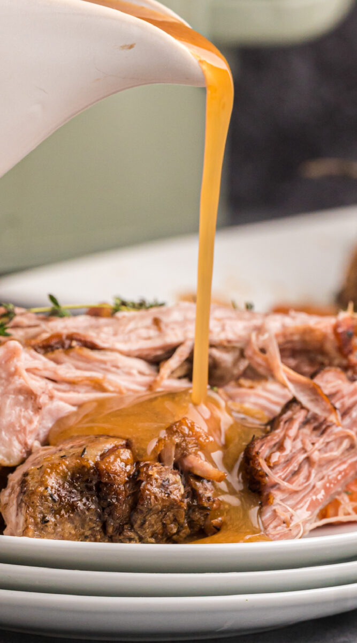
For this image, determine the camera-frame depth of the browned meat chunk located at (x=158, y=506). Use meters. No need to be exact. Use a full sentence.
The estimated depth of the browned meat chunk located at (x=158, y=506) from the camera is 0.43 meters.
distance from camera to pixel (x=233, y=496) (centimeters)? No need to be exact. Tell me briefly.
The distance between the lens and pixel (x=233, y=496) is 45 centimeters.
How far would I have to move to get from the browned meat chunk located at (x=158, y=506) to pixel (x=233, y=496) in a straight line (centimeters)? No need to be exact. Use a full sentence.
A string stretched from the browned meat chunk located at (x=158, y=506) to pixel (x=233, y=496) would measure 4 centimeters.
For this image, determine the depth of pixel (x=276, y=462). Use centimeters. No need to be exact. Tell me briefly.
Pixel (x=276, y=462) is at a depth of 47 centimeters.
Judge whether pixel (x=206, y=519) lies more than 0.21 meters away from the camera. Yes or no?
yes
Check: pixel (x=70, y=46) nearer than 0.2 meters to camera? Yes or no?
no
